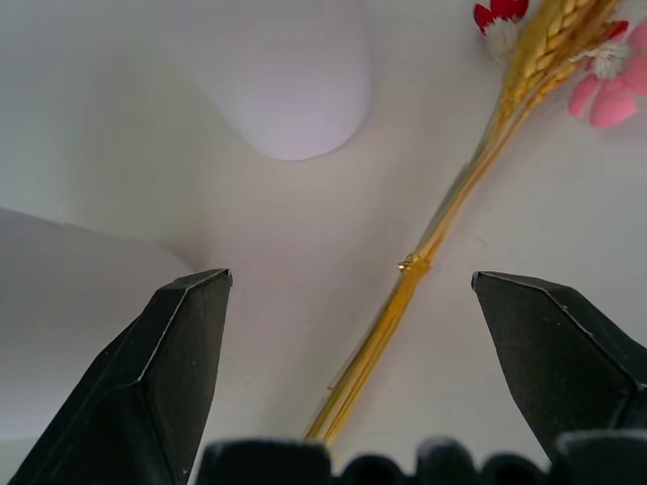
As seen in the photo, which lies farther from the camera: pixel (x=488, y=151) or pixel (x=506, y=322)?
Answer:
Pixel (x=488, y=151).
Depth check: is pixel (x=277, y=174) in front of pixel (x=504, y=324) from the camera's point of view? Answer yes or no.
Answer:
No.
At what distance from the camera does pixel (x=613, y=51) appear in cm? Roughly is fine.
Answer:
15 centimetres.
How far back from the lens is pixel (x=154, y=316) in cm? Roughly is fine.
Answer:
7 centimetres.
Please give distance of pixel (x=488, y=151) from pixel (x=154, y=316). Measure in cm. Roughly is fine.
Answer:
16 centimetres.
